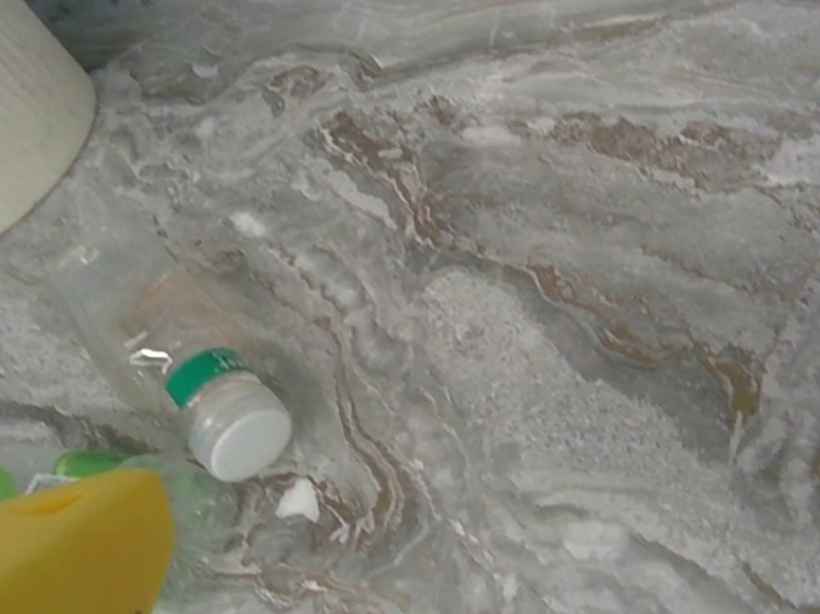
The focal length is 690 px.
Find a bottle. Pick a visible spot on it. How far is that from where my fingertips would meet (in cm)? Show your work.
Where the fingertips would meet: pixel (503, 497), depth: about 9.3 cm
Bottle: pixel (161, 338), depth: about 37.8 cm
Forward = object depth - fingertip depth = 37.8 - 9.3 = 28.5 cm
Right of the fingertips: about -18.7 cm
Down from the fingertips: about 2.0 cm
Distance = sqrt(forward^2 + right^2 + down^2) = sqrt(28.5^2 + (-18.7)^2 + 2.0^2) = 34.1 cm
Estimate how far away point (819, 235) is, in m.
0.309
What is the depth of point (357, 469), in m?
0.307
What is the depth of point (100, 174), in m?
0.488
